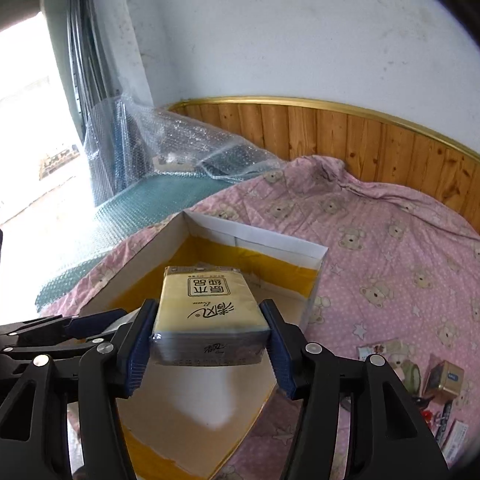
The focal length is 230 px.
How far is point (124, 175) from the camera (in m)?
0.87
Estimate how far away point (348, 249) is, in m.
0.38
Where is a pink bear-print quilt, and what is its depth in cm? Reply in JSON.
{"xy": [389, 289], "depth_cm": 29.7}
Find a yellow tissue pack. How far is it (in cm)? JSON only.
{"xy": [210, 322], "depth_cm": 9.8}
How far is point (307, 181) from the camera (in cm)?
52.0
